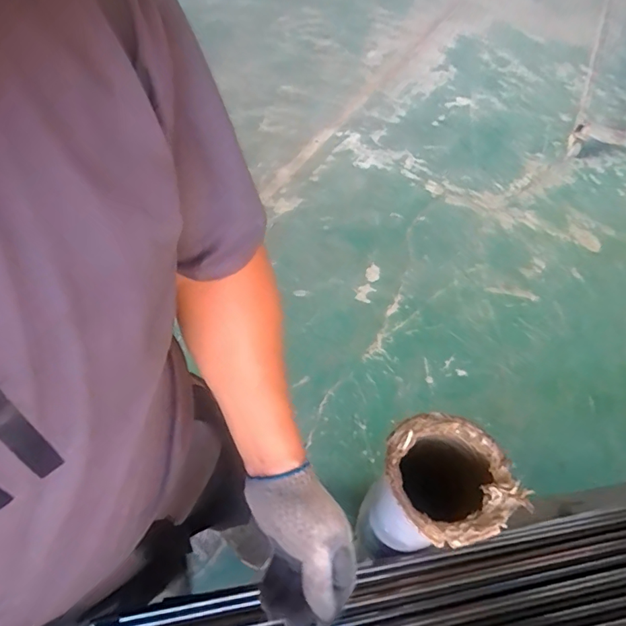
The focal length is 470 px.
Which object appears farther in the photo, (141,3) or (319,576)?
(319,576)

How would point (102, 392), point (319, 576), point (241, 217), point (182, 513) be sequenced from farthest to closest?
point (182, 513)
point (319, 576)
point (241, 217)
point (102, 392)

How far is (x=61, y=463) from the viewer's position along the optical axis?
255 millimetres

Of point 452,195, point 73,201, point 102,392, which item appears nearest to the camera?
point 73,201

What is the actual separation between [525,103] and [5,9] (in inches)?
94.50

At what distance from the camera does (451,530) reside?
1.172 ft

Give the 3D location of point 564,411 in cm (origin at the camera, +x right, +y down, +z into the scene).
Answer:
(79.2, 31.1, 148.4)

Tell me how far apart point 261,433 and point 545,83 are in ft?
7.825

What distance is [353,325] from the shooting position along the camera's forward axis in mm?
1628

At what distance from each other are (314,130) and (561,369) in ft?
4.373

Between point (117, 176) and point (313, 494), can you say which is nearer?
point (117, 176)

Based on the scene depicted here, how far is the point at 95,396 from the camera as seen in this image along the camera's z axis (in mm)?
247

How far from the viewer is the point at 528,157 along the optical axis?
1972 mm

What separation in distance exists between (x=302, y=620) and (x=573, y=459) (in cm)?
119.9

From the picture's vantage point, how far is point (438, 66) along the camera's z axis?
86.96 inches

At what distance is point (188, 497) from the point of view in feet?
1.794

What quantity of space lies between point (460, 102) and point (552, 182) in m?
0.537

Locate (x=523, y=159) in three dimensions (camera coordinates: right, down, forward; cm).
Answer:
(88.7, -64.9, 198.7)

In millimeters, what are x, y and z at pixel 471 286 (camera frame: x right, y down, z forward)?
(572, -96, 1698)

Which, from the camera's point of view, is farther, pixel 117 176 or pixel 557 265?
pixel 557 265

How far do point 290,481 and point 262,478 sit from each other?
0.100 ft

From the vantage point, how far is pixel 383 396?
1.506 m

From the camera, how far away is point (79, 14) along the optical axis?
20.0 centimetres
